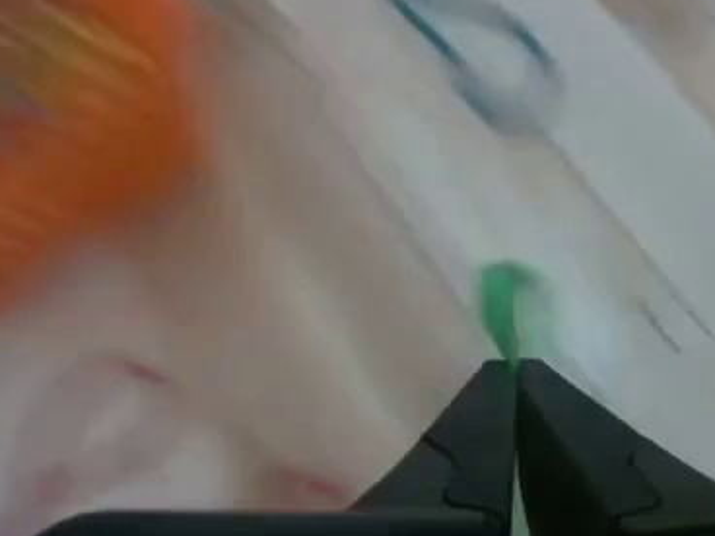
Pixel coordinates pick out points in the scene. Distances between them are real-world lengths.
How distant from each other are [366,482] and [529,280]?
0.239 ft

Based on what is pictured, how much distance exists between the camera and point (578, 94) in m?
0.197

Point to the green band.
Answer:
(506,303)

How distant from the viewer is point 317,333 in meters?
0.185

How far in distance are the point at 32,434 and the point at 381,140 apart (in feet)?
0.430

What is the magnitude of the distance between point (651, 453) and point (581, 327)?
111 millimetres

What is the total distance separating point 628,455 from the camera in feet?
0.218

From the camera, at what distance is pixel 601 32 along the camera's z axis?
203 mm

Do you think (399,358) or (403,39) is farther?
(403,39)

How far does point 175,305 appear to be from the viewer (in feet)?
0.638

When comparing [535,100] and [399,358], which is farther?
[535,100]

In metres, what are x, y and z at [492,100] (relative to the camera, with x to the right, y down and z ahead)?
(0.044, -0.055, 0.201)

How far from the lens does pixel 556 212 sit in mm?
185

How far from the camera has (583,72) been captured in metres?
0.199

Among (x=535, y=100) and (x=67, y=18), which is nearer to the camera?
(x=535, y=100)

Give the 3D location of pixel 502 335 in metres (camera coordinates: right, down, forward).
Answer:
(0.042, 0.019, 0.176)

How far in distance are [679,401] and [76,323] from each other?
174 mm

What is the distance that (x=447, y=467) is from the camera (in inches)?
2.60
